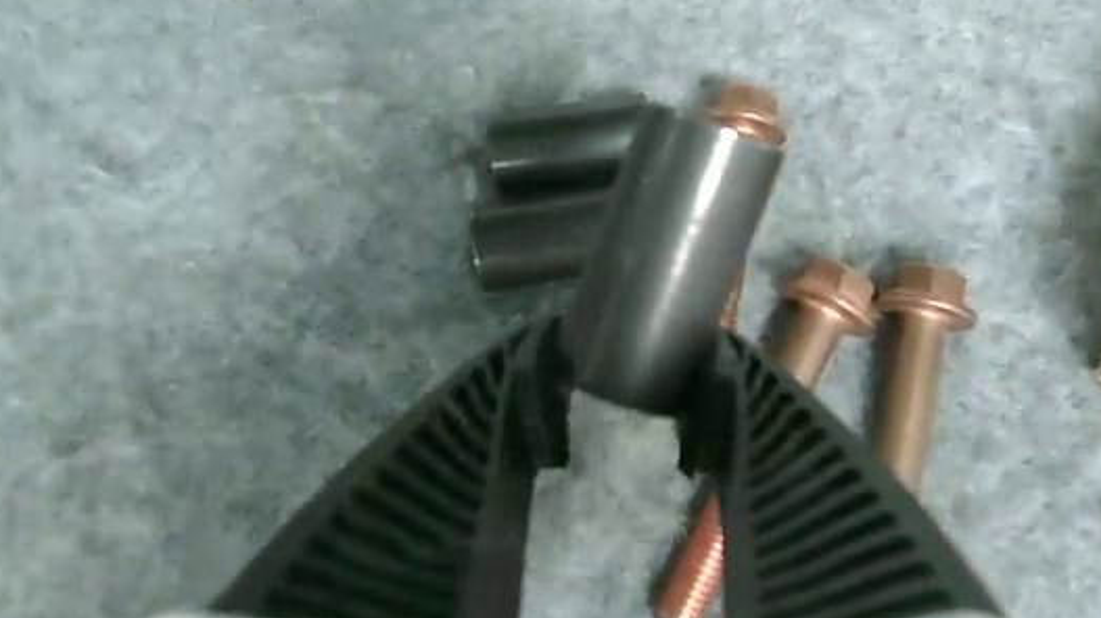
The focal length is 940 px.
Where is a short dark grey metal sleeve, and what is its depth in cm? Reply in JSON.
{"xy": [698, 180], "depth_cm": 12.0}
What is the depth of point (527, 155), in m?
0.19
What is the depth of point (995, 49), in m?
0.22
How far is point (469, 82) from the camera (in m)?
0.21
